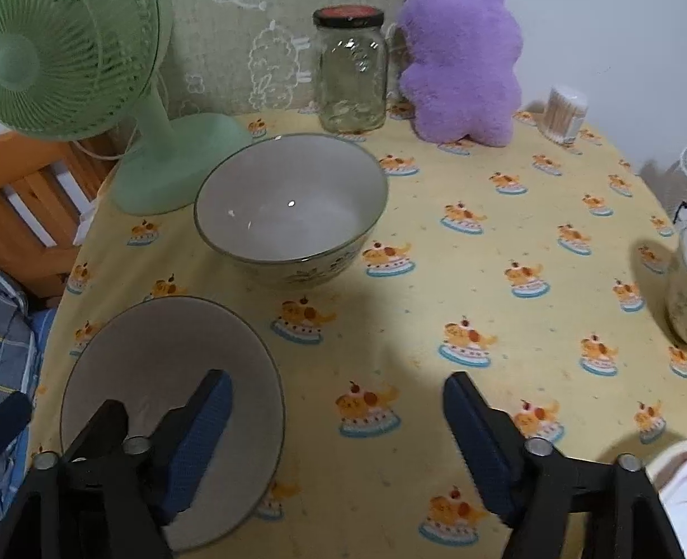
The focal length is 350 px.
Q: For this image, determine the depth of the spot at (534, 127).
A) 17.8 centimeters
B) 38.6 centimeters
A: B
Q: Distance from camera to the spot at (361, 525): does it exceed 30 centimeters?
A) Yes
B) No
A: B
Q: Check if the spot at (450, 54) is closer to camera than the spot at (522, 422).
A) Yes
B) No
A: B
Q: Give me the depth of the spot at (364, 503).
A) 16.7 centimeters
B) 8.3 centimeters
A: A
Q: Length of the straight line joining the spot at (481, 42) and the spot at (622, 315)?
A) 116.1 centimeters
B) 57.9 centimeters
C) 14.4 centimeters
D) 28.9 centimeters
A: D
